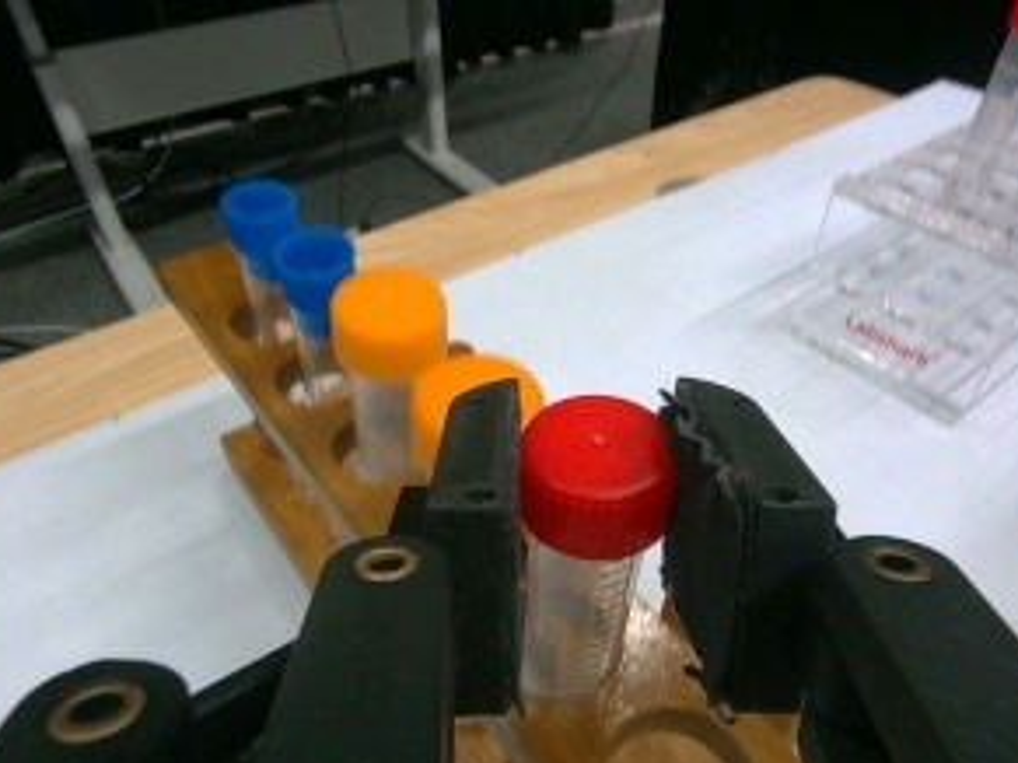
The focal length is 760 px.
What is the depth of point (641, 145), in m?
0.530
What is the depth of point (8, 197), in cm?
170.7
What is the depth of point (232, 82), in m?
1.514
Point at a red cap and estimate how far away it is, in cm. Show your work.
Pixel: (592, 446)
Edge pixels: (598, 397), (598, 558)
Size in the image = 558 - 397 = 161 px
Actual size: about 2.1 cm
Distance = focal length * actual size / size in the image = 760 * 2.1 / 161 = 9.9 cm
